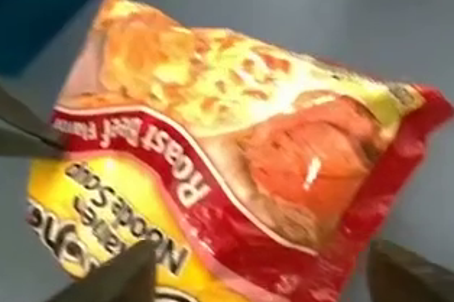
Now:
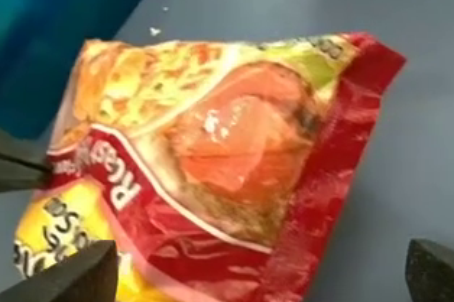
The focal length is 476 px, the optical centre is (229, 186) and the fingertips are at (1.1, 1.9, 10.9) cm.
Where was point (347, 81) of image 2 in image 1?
[406, 123]
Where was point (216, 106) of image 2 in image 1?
[292, 126]
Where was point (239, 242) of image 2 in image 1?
[293, 245]
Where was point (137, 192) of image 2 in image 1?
[206, 193]
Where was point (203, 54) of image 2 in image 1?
[268, 60]
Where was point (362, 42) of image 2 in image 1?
[431, 95]
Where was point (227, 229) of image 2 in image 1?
[285, 234]
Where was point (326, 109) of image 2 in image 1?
[387, 145]
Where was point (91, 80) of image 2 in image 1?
[127, 48]
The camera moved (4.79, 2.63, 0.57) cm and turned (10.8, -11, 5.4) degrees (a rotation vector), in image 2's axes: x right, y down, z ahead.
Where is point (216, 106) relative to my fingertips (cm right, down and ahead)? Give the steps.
Same point in image 1: (292, 126)
Lens distortion: small
Corrected for the turn = (292, 126) rotated by (-10.8, 11, -5.4) degrees = (386, 205)
Shift in x = 386 − 216 = 170 px
Pixels from centre = 386 − 229 = 157 px
Depth = (focal length × move right − pixels from centre × move ahead) ÷ shift = (476 × 4.79 − 157 × 0.57) ÷ 170 = (2280.04 − 89.49) ÷ 170 = 2190.55 ÷ 170 = 12.9 cm
Right of the camera = (x − centre x) × depth ÷ focal length = (216 − 229) × 12.9 ÷ 476 = -0.4 cm
Down from the camera = (y − centre y) × depth ÷ focal length = (106 − 186) × 12.9 ÷ 476 = -2.2 cm
From the fingertips = (right, down, depth) − fingertips = (-0.4, -2.2, 12.9) − (1.1, 1.9, 10.9) = (-1.5, -4.1, 2.0) cm
Between the fingers? no
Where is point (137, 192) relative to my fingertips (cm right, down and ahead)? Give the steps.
Same point in image 1: (206, 193)
Lens distortion: small
Corrected for the turn = (206, 193) rotated by (-10.8, 11, -5.4) degrees = (304, 283)
Shift in x = 304 − 137 = 167 px
Pixels from centre = 304 − 229 = 75 px
Depth = (focal length × move right − pixels from centre × move ahead) ÷ shift = (476 × 4.79 − 75 × 0.57) ÷ 167 = (2280.04 − 42.75) ÷ 167 = 2237.29 ÷ 167 = 13.4 cm
Right of the camera = (x − centre x) × depth ÷ focal length = (137 − 229) × 13.4 ÷ 476 = -2.6 cm
Down from the camera = (y − centre y) × depth ÷ focal length = (192 − 186) × 13.4 ÷ 476 = 0.2 cm
From the fingertips = (right, down, depth) − fingertips = (-2.6, 0.2, 13.4) − (1.1, 1.9, 10.9) = (-3.7, -1.7, 2.5) cm
Between the fingers? no
